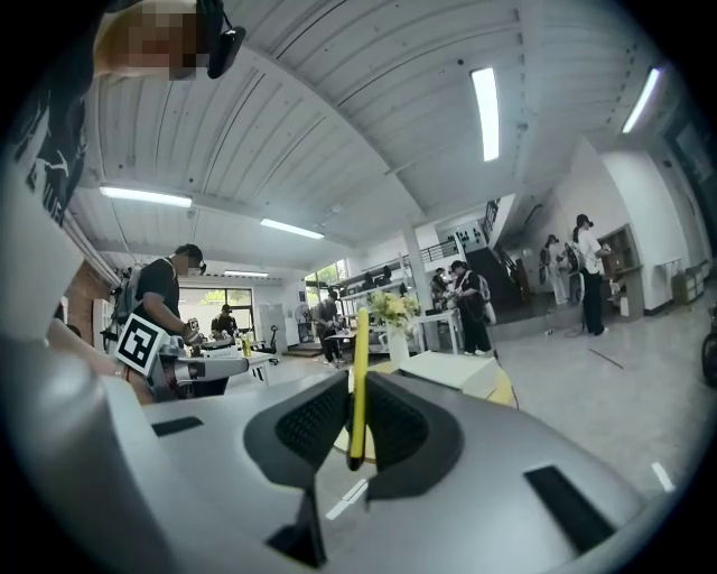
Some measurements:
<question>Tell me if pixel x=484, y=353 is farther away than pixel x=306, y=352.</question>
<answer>no</answer>
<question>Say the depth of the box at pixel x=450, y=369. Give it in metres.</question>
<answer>That's 0.40 metres.</answer>
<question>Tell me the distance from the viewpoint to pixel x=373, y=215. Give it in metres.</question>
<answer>The camera is 3.46 metres from pixel x=373, y=215.</answer>
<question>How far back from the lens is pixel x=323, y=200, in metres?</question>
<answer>Somewhere near 2.70 metres.</answer>
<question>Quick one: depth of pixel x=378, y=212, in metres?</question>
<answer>Approximately 3.37 metres.</answer>
